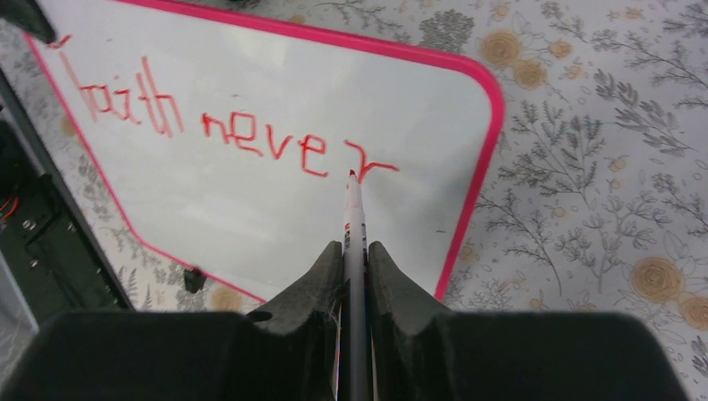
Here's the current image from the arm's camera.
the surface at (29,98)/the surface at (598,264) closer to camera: surface at (598,264)
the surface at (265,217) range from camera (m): 0.287
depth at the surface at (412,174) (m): 0.200
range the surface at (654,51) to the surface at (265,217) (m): 0.389
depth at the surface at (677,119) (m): 0.326
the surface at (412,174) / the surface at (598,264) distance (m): 0.241
